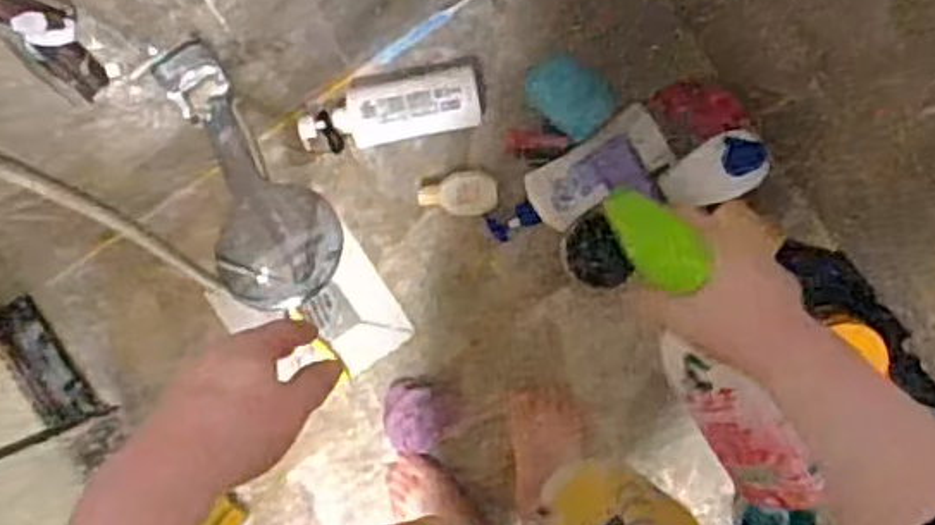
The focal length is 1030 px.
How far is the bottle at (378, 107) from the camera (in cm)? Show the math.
Edge pixels: (296, 127), (482, 92)
Real span ≈ 25.1 cm
Span in the image = √((482 − 296)² + (127 − 92)²) = 189 px
Distance = focal length × real span ÷ span in the image = 1030 × 25.1 ÷ 189 = 136.8 cm
